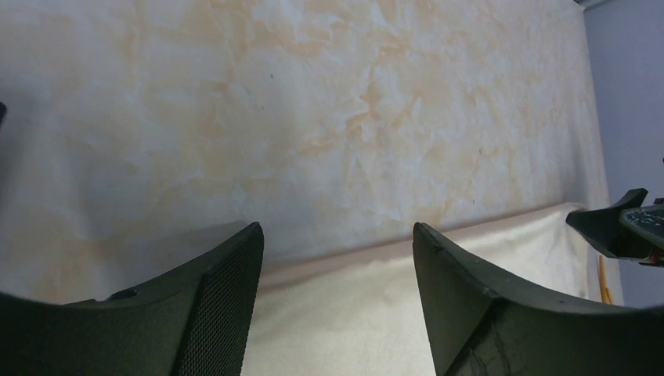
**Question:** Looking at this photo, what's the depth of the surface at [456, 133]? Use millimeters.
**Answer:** 273

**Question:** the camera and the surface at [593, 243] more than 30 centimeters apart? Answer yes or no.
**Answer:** yes

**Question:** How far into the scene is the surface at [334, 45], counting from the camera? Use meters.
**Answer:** 0.194

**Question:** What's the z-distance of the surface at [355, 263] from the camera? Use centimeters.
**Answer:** 19.1

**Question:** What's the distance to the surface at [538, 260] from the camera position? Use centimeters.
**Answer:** 36.1

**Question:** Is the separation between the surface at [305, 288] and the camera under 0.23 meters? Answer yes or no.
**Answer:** yes

